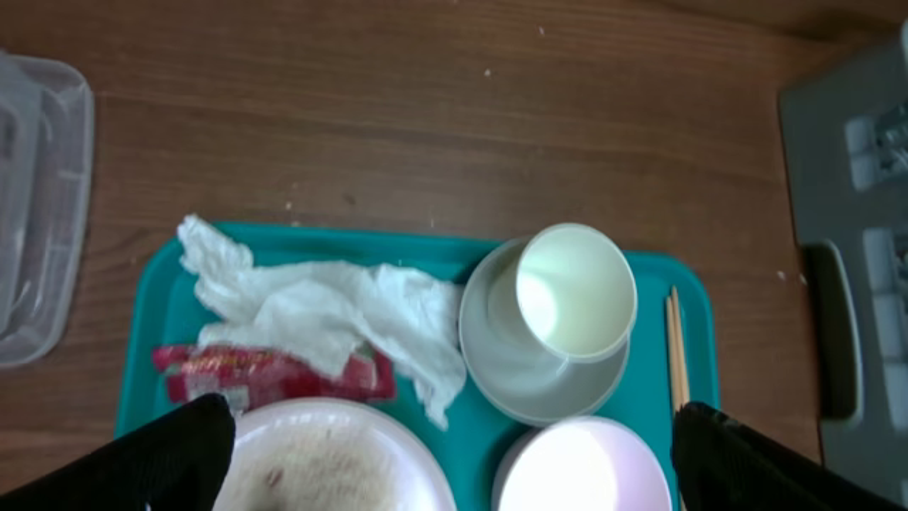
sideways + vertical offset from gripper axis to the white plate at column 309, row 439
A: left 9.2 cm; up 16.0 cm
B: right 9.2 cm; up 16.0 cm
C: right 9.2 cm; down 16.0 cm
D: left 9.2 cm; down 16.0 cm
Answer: D
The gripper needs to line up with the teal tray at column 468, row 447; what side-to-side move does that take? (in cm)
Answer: Right 1.0 cm
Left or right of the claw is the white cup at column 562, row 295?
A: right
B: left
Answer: A
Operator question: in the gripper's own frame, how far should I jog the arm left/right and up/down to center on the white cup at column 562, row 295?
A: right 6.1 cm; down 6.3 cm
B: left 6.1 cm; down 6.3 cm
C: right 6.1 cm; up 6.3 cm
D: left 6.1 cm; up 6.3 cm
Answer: A
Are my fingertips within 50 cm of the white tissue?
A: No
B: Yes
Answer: B
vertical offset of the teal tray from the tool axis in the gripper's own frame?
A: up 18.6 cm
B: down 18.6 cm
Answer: B
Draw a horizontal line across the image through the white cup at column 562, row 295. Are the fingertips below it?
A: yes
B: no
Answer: A
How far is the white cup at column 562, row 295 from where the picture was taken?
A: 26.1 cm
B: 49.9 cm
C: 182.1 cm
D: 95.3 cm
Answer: A
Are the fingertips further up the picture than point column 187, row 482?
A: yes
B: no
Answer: A
